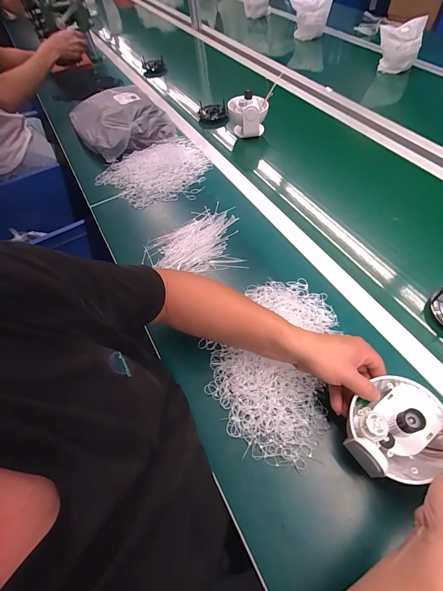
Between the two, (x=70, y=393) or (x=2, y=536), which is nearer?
(x=2, y=536)

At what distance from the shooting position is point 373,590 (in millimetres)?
259

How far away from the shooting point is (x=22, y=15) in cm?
162.9

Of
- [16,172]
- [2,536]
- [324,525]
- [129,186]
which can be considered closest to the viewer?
[2,536]

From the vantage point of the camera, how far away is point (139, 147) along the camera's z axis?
0.862 m

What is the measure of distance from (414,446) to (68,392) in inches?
14.75

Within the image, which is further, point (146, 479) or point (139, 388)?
point (139, 388)

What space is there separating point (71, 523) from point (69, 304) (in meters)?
0.162

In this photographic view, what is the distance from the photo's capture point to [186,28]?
152.3 cm

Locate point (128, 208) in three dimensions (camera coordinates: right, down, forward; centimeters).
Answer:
(-22.5, -21.8, 73.3)

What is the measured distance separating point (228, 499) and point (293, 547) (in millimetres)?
94

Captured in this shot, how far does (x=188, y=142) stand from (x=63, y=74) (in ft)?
2.217

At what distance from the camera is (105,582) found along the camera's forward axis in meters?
0.190

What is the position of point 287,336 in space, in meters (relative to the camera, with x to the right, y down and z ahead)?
(0.087, 0.052, 0.361)

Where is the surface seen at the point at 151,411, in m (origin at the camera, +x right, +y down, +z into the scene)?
(-0.072, 0.125, 0.318)

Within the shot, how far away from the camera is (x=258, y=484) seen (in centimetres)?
38.7

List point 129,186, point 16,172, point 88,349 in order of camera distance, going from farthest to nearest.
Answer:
point 16,172
point 129,186
point 88,349

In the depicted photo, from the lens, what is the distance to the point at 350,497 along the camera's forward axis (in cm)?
36.3

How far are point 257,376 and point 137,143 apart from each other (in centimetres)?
76.5

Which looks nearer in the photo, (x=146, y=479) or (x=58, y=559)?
(x=58, y=559)

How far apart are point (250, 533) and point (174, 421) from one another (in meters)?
0.171

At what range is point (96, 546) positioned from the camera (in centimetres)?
19.8

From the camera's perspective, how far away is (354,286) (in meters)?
0.757
